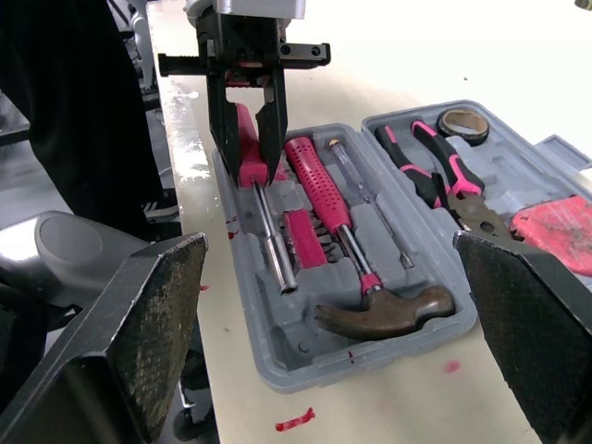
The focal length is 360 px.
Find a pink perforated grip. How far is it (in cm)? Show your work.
Position in the image: (321, 190)
Opposite edges: (305, 191), (330, 178)
Apparent size = sqrt((330 - 305)**2 + (191 - 178)**2) = 28 px
Actual size ~ 2.1 cm
Depth = focal length * actual size / apparent size = 360 * 2.1 / 28 = 27.0 cm
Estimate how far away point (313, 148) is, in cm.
29.1
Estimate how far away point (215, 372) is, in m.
0.189
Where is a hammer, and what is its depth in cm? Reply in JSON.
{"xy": [391, 316], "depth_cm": 18.9}
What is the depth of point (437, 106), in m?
0.323
